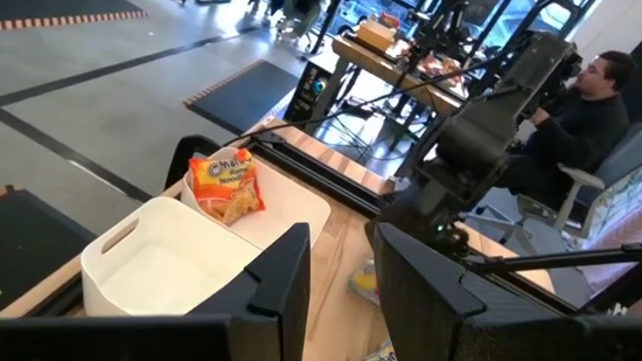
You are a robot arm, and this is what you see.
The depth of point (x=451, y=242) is 49.5cm.
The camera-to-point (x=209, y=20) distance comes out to 402.9cm.
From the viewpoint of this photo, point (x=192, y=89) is 267.6cm away.
